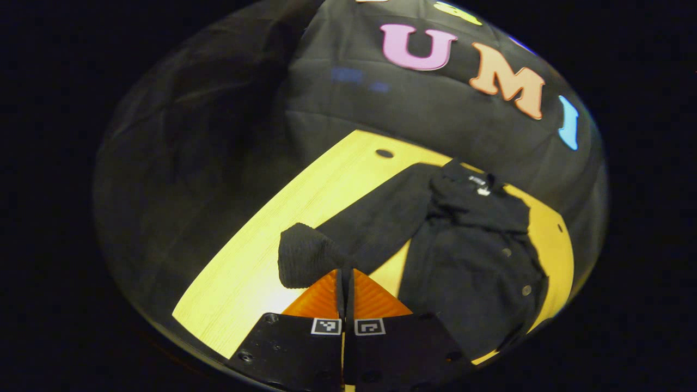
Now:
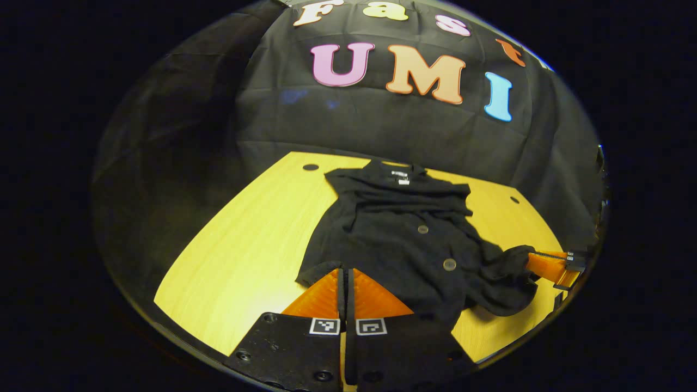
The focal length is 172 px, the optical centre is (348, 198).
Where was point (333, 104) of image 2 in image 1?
[404, 87]
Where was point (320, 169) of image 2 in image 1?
[396, 157]
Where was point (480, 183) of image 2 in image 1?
[539, 205]
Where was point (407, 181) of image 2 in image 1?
[486, 191]
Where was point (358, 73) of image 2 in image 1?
[438, 60]
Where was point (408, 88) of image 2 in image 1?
[493, 89]
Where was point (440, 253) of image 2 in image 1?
[511, 288]
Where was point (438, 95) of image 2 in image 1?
[521, 105]
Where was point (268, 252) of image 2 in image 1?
hidden
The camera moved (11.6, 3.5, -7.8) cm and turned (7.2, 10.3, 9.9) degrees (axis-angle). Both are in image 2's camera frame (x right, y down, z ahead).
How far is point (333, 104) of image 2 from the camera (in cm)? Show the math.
In image 1: (404, 87)
Lens distortion: too large to triangulate
Depth ≈ 65.9 cm
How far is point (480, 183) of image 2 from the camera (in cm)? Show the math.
In image 1: (539, 205)
Lens distortion: too large to triangulate
Depth ≈ 57.0 cm
